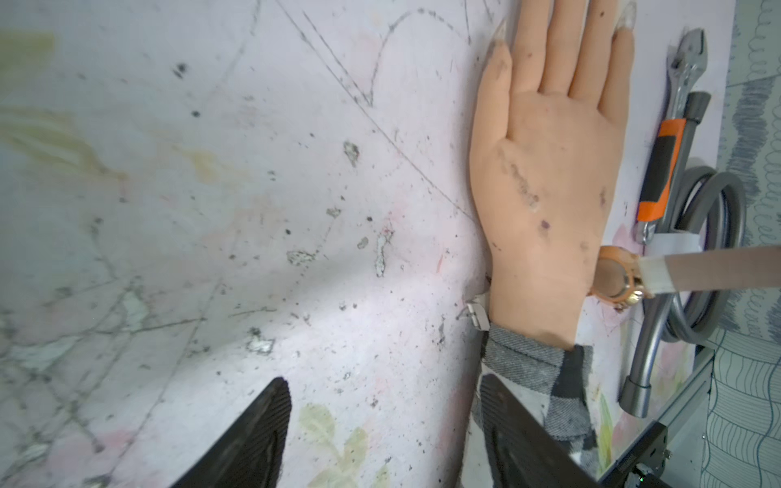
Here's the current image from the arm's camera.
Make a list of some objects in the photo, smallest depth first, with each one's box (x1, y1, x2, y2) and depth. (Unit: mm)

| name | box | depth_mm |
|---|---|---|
| mannequin hand | [469, 0, 635, 349] | 147 |
| wristwatch | [588, 246, 654, 312] | 168 |

